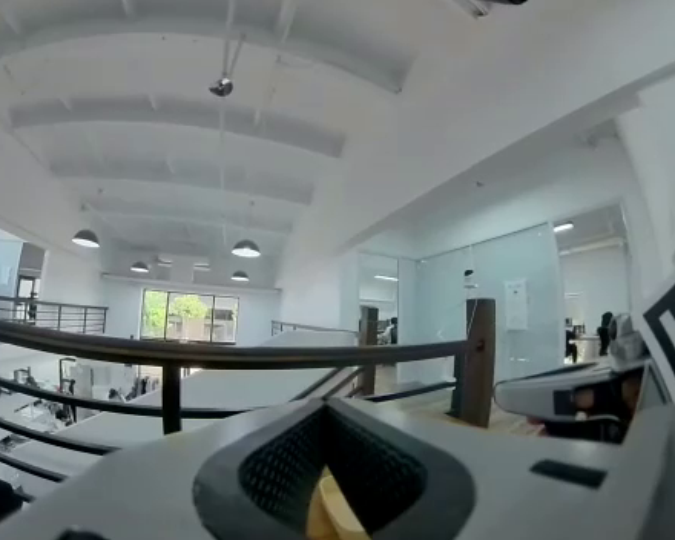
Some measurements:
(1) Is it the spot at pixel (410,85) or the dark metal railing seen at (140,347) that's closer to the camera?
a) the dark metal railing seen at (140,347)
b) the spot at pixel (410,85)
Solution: a
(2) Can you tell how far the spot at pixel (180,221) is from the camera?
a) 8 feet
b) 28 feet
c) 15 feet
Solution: c
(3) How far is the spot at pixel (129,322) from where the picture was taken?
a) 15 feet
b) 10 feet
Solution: a
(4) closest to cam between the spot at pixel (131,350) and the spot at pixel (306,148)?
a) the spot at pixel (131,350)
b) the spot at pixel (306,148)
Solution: a
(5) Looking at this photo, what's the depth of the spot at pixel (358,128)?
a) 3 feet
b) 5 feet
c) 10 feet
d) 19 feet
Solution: c
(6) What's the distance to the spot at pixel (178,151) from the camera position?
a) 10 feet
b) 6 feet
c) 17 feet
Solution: a
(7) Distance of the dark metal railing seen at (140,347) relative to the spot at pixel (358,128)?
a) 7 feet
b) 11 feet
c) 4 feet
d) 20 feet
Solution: b
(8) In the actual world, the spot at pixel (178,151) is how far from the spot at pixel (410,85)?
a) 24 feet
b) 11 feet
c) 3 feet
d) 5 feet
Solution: b
